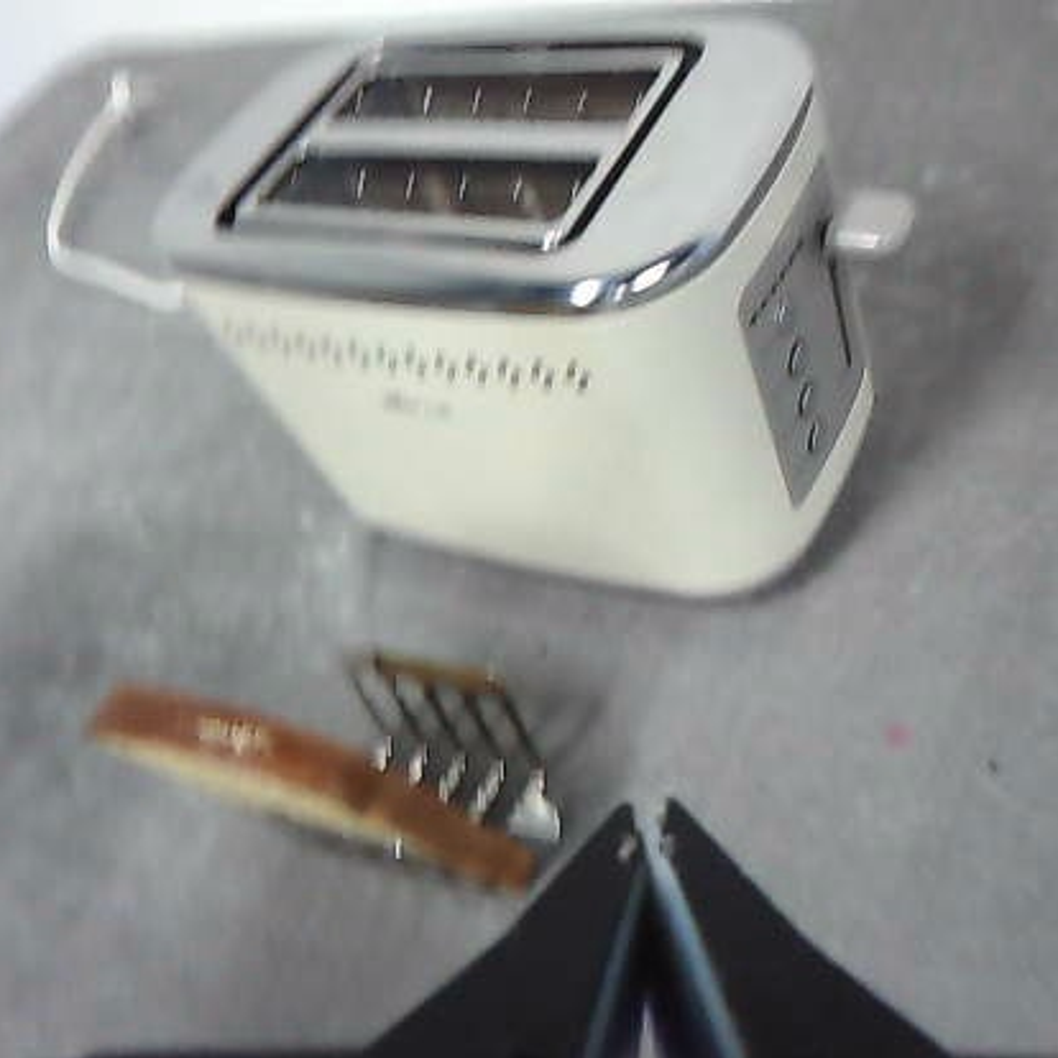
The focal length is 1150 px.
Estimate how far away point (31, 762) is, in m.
0.55
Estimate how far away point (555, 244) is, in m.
0.36
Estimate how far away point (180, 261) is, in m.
0.43
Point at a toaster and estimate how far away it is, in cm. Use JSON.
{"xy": [530, 274], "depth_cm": 35.7}
